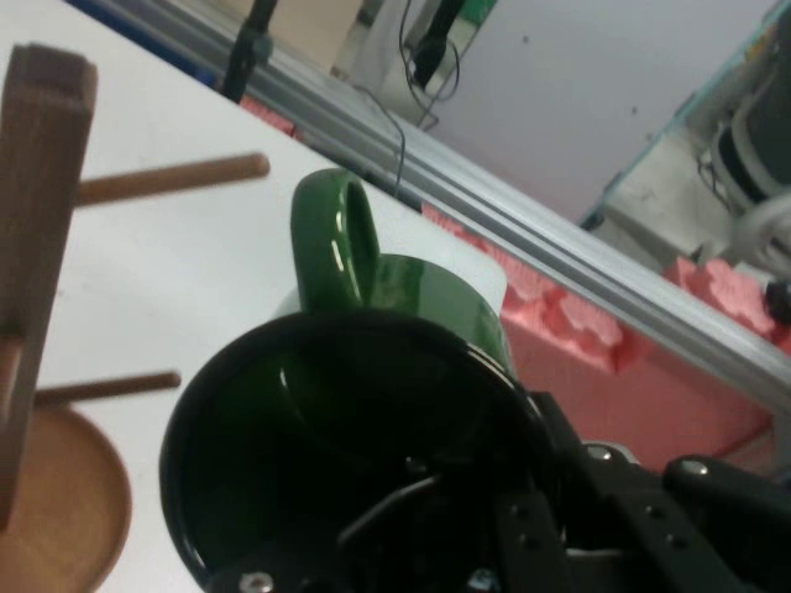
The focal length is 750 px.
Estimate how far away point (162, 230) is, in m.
0.638
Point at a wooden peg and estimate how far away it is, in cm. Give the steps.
Location: (53, 395)
Edges: (36, 399), (180, 379)
Size in pixels = sqrt((180 - 36)**2 + (399 - 379)**2) = 145 px
True size ~ 6.4 cm
Distance from the camera = focal length * true size / size in pixels = 750 * 6.4 / 145 = 33.1 cm
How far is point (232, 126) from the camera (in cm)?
75.7
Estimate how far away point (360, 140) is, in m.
0.959
